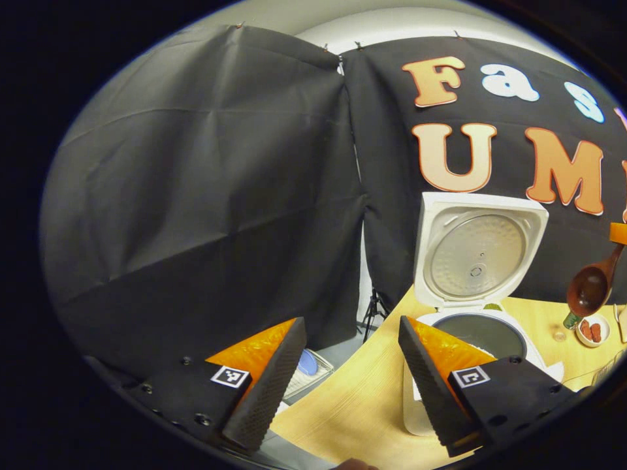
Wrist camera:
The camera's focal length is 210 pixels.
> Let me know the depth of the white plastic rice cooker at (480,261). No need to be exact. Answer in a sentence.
Along the camera's viewing axis, the white plastic rice cooker at (480,261) is 11 inches out.
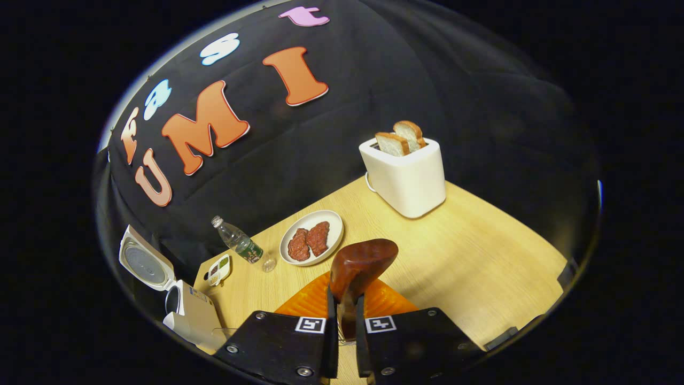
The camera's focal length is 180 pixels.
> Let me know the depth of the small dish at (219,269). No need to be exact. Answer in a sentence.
Along the camera's viewing axis, the small dish at (219,269) is 20 inches out.
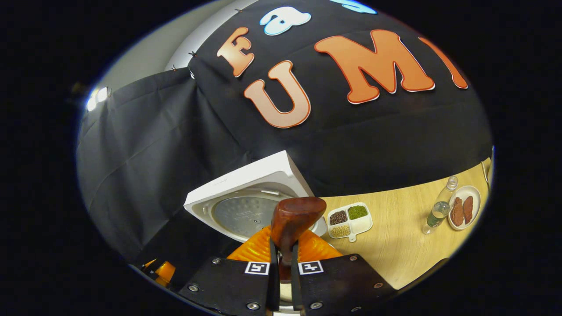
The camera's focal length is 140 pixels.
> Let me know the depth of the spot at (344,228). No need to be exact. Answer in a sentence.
Along the camera's viewing axis, the spot at (344,228) is 16 inches out.
